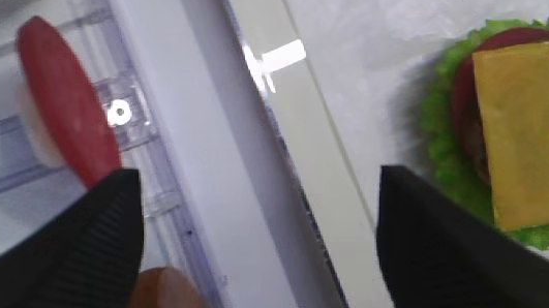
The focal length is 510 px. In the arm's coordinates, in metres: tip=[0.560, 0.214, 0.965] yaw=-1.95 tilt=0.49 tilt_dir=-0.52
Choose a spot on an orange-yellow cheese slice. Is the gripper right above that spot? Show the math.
Orange-yellow cheese slice: at (530, 84)
Where the gripper would land: (236, 168)
Error right in the picture ≈ 0.133 m
Error up in the picture ≈ 0.040 m
Picture right, in the arm's axes = (cos(yaw), sin(yaw)) = (cos(-1.95), sin(-1.95)) = (-0.370, -0.929)
Picture up, in the arm's axes = (-sin(yaw), cos(yaw)) = (0.929, -0.370)
Move = error right × picture right + error up × picture up = 0.133 × (-0.370, -0.929) + 0.040 × (0.929, -0.370) = (-0.012, -0.138) m
Target = tip + move = (0.560, 0.214) + (-0.012, -0.138) = (0.548, 0.076) m
Length of the move = √((-0.012)² + (-0.138)²) = 0.139 m
Lined up (within 0.02 m)? 0.139 ≥ 0.02, so no
